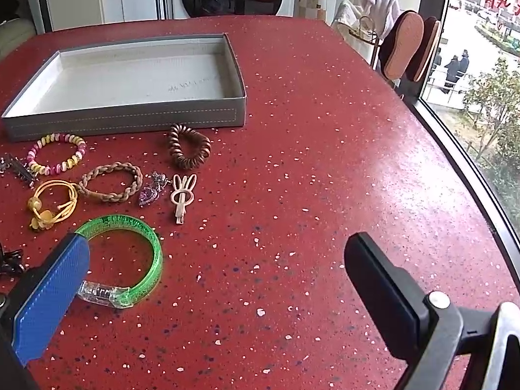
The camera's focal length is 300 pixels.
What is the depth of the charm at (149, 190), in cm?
25.4
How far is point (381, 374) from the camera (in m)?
0.13
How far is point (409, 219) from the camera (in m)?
0.23
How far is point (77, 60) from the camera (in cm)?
46.4
